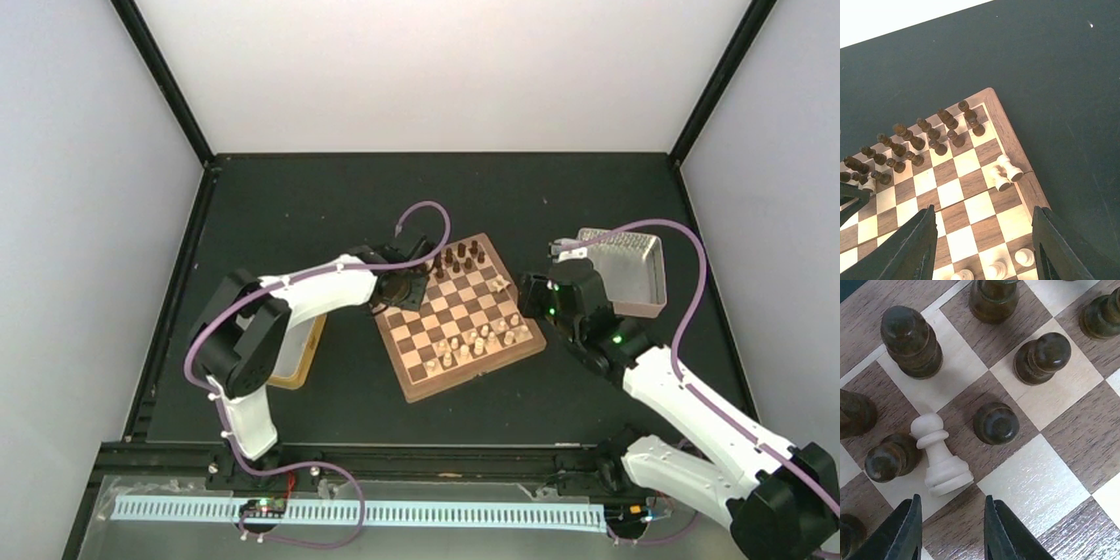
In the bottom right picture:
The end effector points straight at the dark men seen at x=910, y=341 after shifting 1 centimetre left and 6 centimetres up.
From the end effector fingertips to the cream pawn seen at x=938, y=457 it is 2 centimetres.
